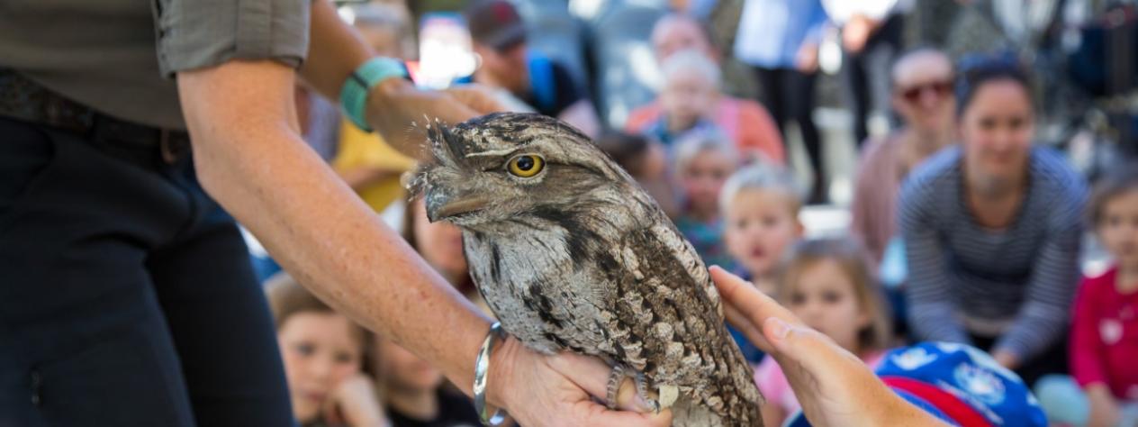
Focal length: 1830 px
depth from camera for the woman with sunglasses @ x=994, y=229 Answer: Approximately 315.0 cm
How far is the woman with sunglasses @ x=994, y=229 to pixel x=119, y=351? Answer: Approximately 183.5 cm
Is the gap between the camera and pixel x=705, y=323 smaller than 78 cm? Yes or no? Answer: No
